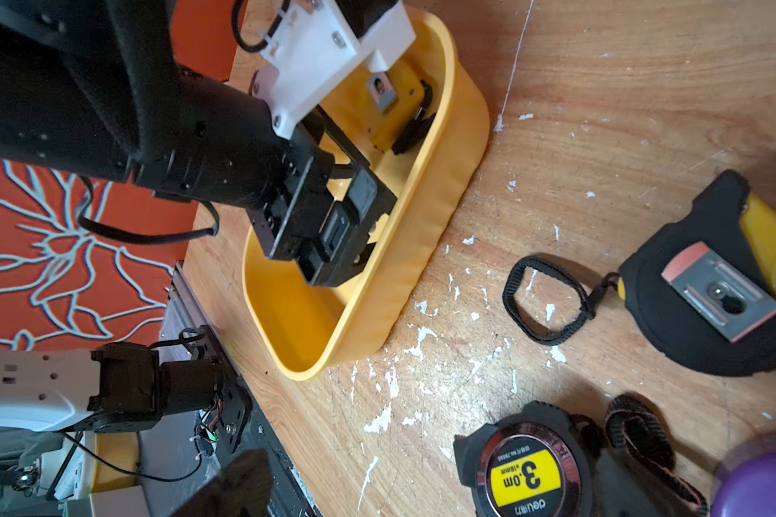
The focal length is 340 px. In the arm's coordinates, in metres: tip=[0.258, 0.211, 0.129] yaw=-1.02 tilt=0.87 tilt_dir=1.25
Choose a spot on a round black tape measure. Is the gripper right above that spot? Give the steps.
Round black tape measure: at (528, 480)
Spot straight below the gripper: (549, 415)
Offset right in the picture: about -0.008 m
Offset up in the picture: about -0.027 m
Picture right, in the arm's axes = (cos(yaw), sin(yaw)) = (cos(-1.02), sin(-1.02)) = (0.523, -0.852)
Picture up, in the arm's axes = (-sin(yaw), cos(yaw)) = (0.852, 0.523)
Move = offset right * picture right + offset up * picture up = -0.008 * (0.523, -0.852) + (-0.027) * (0.852, 0.523) = (-0.027, -0.007) m
New position = tip + move = (0.258, 0.211) + (-0.027, -0.007) = (0.231, 0.204) m
Length of the move = sqrt((-0.027)^2 + (-0.007)^2) = 0.028 m
Lined up (within 0.02 m)? 0.028 >= 0.02, so no
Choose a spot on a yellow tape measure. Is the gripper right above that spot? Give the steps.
Yellow tape measure: at (385, 100)
Spot straight below the gripper: (549, 415)
Offset right in the picture: about -0.093 m
Offset up in the picture: about 0.181 m
Picture right, in the arm's axes = (cos(yaw), sin(yaw)) = (cos(-1.02), sin(-1.02)) = (0.523, -0.852)
Picture up, in the arm's axes = (-sin(yaw), cos(yaw)) = (0.852, 0.523)
Move = offset right * picture right + offset up * picture up = -0.093 * (0.523, -0.852) + 0.181 * (0.852, 0.523) = (0.106, 0.174) m
New position = tip + move = (0.258, 0.211) + (0.106, 0.174) = (0.364, 0.385) m
Length of the move = sqrt(0.106^2 + 0.174^2) = 0.204 m
Lined up (within 0.02 m)? 0.204 >= 0.02, so no
